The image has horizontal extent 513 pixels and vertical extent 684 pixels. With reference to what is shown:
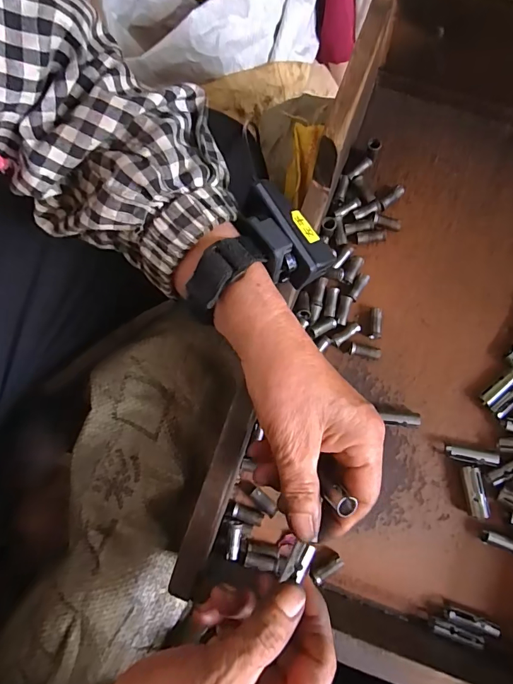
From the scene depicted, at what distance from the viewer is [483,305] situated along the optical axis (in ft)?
1.092

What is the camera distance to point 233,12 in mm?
514

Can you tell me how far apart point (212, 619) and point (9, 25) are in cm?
33.6

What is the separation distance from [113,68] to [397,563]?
0.394 meters

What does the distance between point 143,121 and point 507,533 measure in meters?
0.377

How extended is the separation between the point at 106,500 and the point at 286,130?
381mm

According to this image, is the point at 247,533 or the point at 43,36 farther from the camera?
the point at 247,533

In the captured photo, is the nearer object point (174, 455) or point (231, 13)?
point (174, 455)

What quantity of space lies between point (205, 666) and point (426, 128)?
424mm

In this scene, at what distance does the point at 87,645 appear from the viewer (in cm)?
30.5

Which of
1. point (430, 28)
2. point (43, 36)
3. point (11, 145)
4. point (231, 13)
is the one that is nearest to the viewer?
point (43, 36)

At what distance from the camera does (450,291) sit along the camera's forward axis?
13.32 inches

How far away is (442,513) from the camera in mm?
310

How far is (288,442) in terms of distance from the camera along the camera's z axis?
0.221 metres

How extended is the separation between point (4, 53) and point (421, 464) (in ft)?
1.221

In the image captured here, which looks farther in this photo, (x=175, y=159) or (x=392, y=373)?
(x=392, y=373)

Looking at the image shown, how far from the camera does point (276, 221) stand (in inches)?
10.08

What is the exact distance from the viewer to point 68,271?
1.207ft

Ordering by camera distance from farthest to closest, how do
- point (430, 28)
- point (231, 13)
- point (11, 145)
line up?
point (231, 13) → point (430, 28) → point (11, 145)

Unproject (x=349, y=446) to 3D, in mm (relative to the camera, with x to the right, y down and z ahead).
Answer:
(52, 58, 223)

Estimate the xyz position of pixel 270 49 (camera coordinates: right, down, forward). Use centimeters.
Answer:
(2.2, -39.3, 54.4)

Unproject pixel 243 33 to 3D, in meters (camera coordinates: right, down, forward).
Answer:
(-0.014, -0.397, 0.523)

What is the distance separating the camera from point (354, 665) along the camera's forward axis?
25.1 cm
